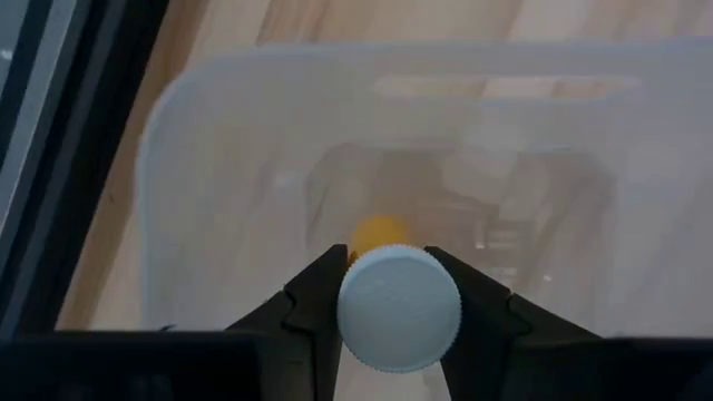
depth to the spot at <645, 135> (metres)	0.13
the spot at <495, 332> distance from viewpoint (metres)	0.06
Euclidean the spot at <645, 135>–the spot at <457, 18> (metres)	0.08
